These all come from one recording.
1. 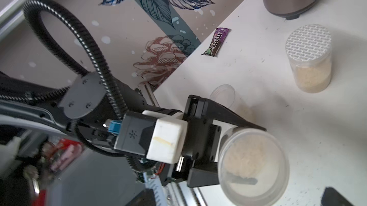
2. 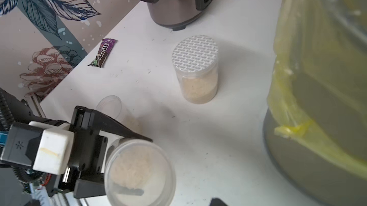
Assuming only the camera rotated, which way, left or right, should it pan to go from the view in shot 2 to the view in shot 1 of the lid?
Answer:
left
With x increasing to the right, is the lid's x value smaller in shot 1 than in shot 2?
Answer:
no
